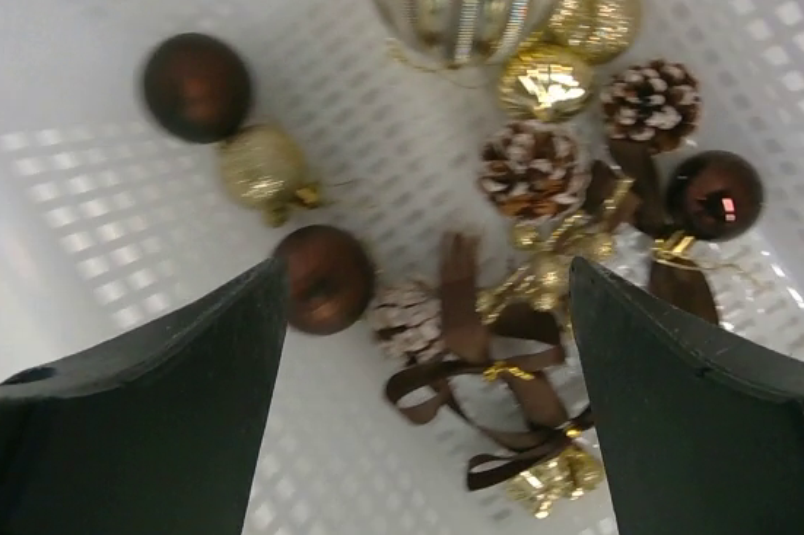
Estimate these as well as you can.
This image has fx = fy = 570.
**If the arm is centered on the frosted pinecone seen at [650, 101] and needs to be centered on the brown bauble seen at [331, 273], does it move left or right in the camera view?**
left

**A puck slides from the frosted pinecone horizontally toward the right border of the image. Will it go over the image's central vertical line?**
no

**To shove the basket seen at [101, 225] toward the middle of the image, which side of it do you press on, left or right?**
left

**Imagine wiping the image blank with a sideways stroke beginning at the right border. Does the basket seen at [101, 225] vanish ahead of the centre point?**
no

